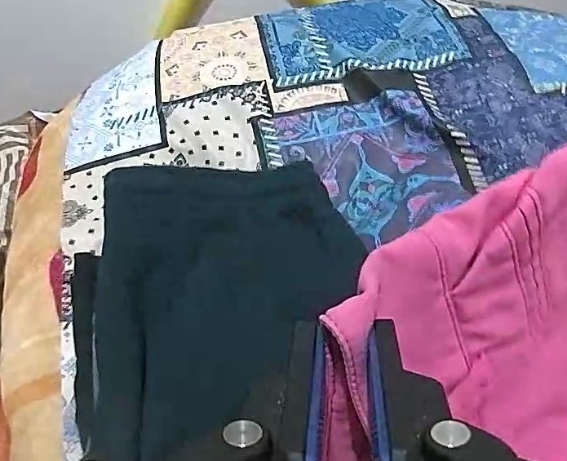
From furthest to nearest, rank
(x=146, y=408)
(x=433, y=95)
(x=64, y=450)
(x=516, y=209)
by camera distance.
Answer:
(x=433, y=95) → (x=64, y=450) → (x=146, y=408) → (x=516, y=209)

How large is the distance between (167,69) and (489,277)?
1.754 feet

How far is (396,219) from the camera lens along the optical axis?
43.7 centimetres

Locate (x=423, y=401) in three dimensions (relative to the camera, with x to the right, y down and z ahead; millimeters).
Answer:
(24, 31, 84)

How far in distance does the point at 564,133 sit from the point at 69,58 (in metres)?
1.308

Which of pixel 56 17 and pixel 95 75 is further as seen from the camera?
pixel 95 75

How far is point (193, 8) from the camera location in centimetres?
124.9

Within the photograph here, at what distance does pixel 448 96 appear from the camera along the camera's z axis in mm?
533

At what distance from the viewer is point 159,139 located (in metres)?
0.542

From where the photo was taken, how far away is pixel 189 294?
35.3cm

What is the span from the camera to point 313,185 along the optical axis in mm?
393

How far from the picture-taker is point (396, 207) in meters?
0.452

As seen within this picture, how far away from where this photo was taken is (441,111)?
52.3 cm

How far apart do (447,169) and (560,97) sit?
17.2 centimetres

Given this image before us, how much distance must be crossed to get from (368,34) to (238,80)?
181mm

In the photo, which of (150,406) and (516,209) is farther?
(150,406)

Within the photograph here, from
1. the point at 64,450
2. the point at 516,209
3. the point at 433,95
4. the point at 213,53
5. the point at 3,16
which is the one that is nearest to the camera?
the point at 516,209

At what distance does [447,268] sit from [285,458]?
0.279ft

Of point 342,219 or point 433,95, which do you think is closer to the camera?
point 342,219

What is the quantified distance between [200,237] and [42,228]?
0.243m

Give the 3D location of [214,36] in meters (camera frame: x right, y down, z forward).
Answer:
(-0.093, -0.249, 0.614)

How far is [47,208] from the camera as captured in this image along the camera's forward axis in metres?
0.519

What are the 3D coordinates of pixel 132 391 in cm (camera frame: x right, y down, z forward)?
(-10.4, 10.8, 31.8)
